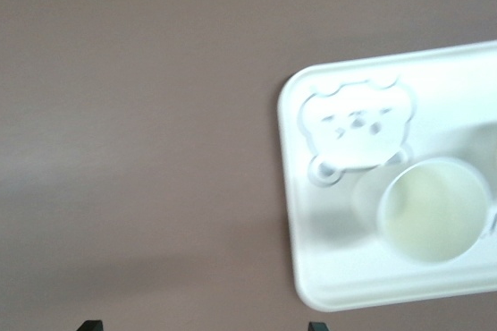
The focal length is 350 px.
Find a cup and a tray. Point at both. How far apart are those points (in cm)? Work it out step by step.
Cup: at (427, 206), depth ≈ 31.7 cm
Tray: at (354, 116), depth ≈ 30.6 cm
Gap in the image plane ≈ 10.7 cm
Depth gap = 31.7 - 30.6 = 1.1 cm
Distance = √(gap in the image plane² + depth gap²) = √(10.7² + 1.1²) = 10.8 cm
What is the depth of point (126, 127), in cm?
31.1
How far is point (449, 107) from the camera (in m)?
0.305
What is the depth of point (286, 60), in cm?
30.0
